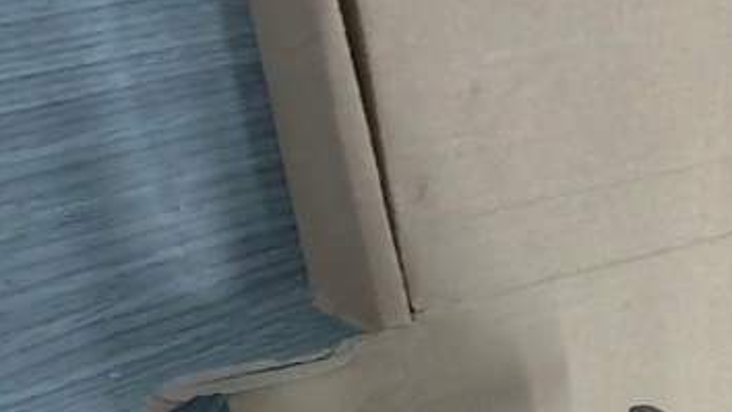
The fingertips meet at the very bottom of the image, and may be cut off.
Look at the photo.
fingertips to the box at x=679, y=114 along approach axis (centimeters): 5.8
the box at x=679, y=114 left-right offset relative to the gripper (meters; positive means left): -0.054
